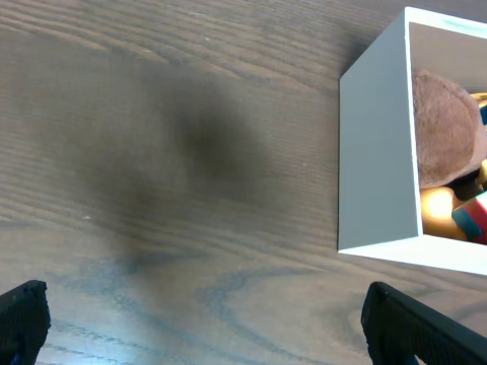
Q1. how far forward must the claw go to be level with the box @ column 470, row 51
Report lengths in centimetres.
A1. 24cm

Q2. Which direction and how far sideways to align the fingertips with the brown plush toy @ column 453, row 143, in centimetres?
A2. right 20cm

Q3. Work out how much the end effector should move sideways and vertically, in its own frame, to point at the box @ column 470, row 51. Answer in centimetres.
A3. right 23cm / up 5cm

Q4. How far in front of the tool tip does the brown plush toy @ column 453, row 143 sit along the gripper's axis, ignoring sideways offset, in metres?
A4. 0.17m

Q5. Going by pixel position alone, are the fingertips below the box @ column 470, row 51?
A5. yes

